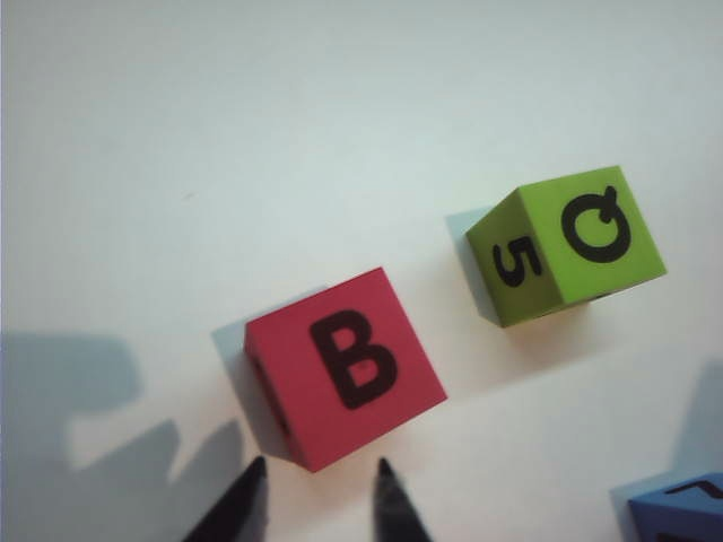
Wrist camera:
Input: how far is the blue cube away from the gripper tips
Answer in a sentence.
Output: The blue cube is 0.177 m away.
